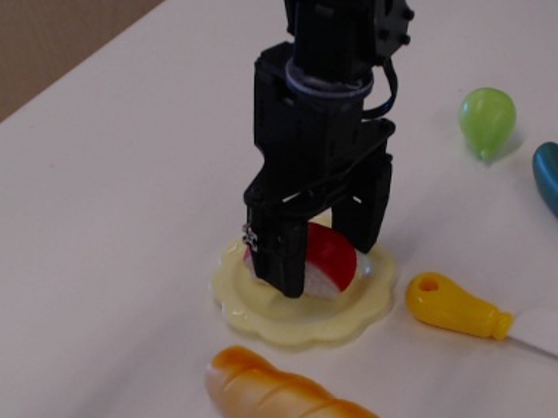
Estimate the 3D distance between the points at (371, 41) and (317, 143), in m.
0.055
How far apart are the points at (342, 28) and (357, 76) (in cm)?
2.6
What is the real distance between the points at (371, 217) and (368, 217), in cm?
0.2
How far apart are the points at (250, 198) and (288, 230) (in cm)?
2.4
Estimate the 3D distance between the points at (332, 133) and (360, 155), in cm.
3.3
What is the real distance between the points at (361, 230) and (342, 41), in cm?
13.0
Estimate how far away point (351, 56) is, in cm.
38.0
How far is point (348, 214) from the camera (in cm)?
48.6
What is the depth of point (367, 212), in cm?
47.5
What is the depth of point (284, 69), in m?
0.405
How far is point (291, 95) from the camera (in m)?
0.406
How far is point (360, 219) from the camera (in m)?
0.482
